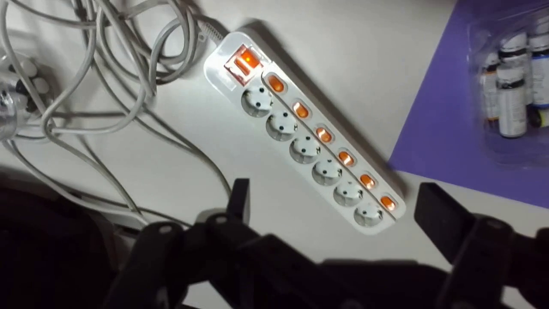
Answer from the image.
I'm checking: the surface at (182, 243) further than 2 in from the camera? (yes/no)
Yes.
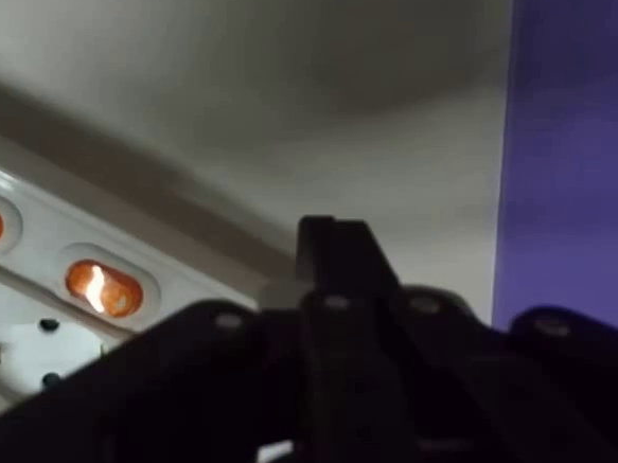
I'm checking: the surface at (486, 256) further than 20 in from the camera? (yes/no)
No.
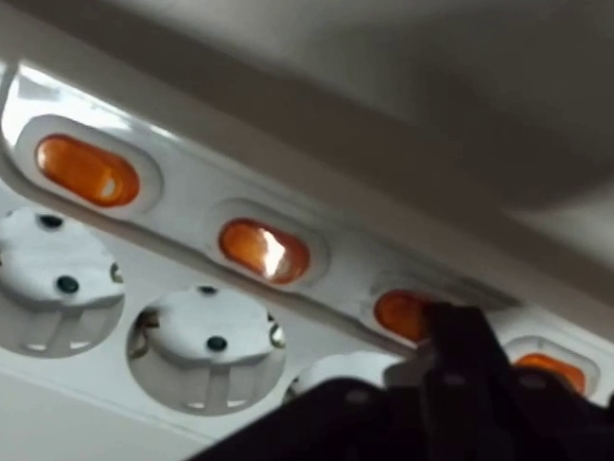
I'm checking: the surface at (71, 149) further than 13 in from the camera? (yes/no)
No.
